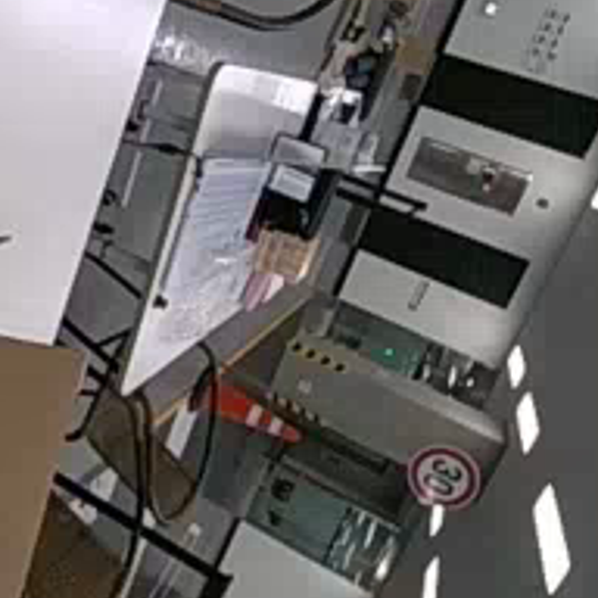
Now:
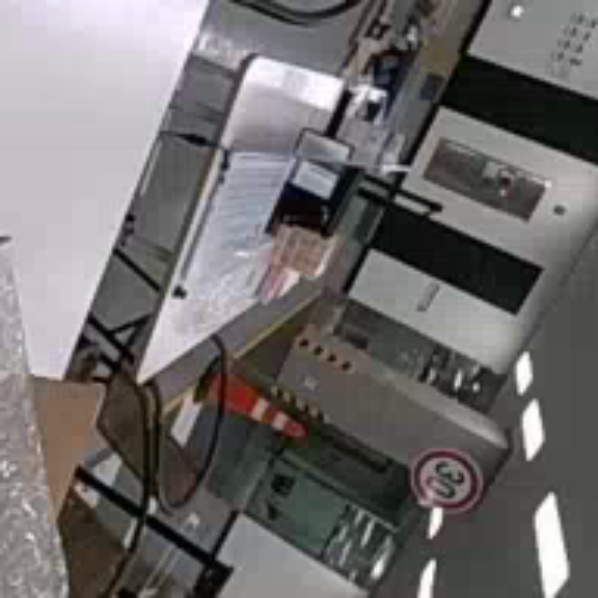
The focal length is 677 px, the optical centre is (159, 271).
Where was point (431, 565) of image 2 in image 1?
[434, 563]
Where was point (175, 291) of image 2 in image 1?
[156, 300]
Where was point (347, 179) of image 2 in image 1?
[323, 181]
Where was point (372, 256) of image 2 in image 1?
[360, 257]
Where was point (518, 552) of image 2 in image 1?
[519, 547]
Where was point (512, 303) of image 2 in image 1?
[501, 297]
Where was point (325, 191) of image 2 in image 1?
[303, 194]
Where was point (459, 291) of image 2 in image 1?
[448, 288]
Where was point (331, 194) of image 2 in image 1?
[309, 197]
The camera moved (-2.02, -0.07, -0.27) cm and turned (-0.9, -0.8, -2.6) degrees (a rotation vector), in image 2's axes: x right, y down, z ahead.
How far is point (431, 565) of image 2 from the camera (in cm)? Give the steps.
In image 1: (434, 563)
Lens distortion: small
Corrected for the turn = (434, 563) rotated by (0.9, 0.8, 2.6) degrees = (430, 564)
Disparity in x = 430 − 431 = -1 px, too small to triangulate
Estimated depth ≈ 779.9 cm
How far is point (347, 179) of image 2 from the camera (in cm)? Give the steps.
In image 1: (323, 181)
Lens distortion: small
Corrected for the turn = (323, 181) rotated by (0.9, 0.8, 2.6) degrees = (338, 178)
Disparity in x = 338 − 347 = -9 px, too small to triangulate
Estimated depth ≈ 148.3 cm
